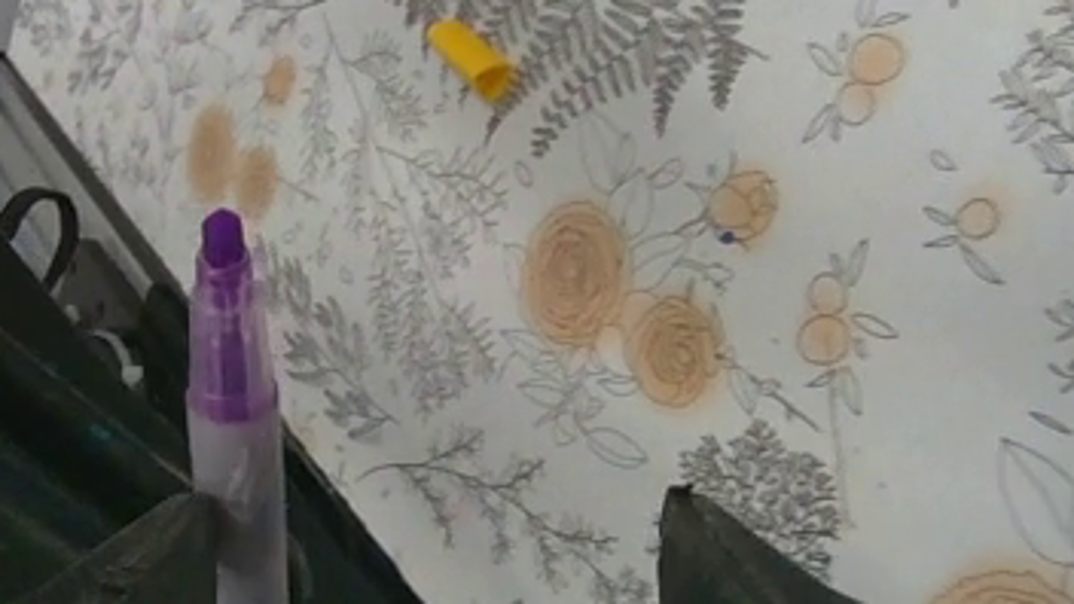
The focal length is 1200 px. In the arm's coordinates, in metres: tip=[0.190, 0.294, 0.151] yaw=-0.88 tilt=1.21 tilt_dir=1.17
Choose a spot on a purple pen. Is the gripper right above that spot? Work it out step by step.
Purple pen: pixel (236, 391)
Where the gripper would land: (979, 515)
Error right in the picture: about -0.004 m
Error up in the picture: about 0.015 m
Picture right, in the arm's axes = (cos(yaw), sin(yaw)) = (cos(-0.88), sin(-0.88)) = (0.637, -0.771)
Picture up, in the arm's axes = (-sin(yaw), cos(yaw)) = (0.771, 0.637)
Move = error right * picture right + error up * picture up = -0.004 * (0.637, -0.771) + 0.015 * (0.771, 0.637) = (0.009, 0.013) m
Target = tip + move = (0.190, 0.294) + (0.009, 0.013) = (0.199, 0.307) m
Length of the move = sqrt(0.009^2 + 0.013^2) = 0.016 m
Lined up (within 0.02 m)? 0.016 < 0.02, so yes
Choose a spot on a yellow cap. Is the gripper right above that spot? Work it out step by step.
Yellow cap: pixel (465, 50)
Where the gripper would land: (979, 515)
Error right in the picture: about -0.140 m
Error up in the picture: about 0.133 m
Picture right, in the arm's axes = (cos(yaw), sin(yaw)) = (cos(-0.88), sin(-0.88)) = (0.637, -0.771)
Picture up, in the arm's axes = (-sin(yaw), cos(yaw)) = (0.771, 0.637)
Move = error right * picture right + error up * picture up = -0.140 * (0.637, -0.771) + 0.133 * (0.771, 0.637) = (0.013, 0.193) m
Target = tip + move = (0.190, 0.294) + (0.013, 0.193) = (0.203, 0.487) m
Length of the move = sqrt(0.013^2 + 0.193^2) = 0.193 m
Lined up (within 0.02 m)? 0.193 >= 0.02, so no
